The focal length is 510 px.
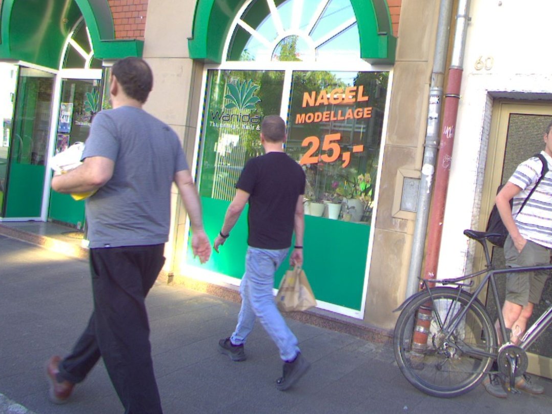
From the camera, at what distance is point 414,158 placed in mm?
4255

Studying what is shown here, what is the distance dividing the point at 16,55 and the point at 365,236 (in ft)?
19.4

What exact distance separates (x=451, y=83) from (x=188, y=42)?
2.93 meters

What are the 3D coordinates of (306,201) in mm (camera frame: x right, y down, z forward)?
(224, -42, 3658)

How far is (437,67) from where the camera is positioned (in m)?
4.07

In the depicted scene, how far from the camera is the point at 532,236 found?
3.45m

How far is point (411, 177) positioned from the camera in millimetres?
4226

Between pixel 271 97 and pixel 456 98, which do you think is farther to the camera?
pixel 271 97

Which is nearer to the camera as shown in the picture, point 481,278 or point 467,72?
point 481,278

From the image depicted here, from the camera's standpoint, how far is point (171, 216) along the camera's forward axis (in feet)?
9.02

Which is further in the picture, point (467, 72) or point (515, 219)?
point (467, 72)

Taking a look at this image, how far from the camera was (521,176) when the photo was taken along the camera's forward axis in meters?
3.46

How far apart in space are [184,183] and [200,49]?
9.92 feet

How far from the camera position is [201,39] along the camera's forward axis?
5.45m

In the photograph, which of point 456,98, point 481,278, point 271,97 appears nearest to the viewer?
point 481,278

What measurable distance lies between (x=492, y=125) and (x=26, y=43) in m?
6.70

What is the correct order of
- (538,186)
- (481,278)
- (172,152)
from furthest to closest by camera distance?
(481,278), (538,186), (172,152)

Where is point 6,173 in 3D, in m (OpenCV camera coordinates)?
(-3.80, -0.47, 7.88)

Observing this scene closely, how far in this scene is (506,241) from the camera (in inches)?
140

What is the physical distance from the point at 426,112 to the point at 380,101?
21.5ft

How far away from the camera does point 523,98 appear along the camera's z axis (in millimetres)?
3907

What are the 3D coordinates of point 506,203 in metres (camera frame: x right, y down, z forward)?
(1.67, -0.02, 3.47)

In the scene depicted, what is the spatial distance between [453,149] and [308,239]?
143cm
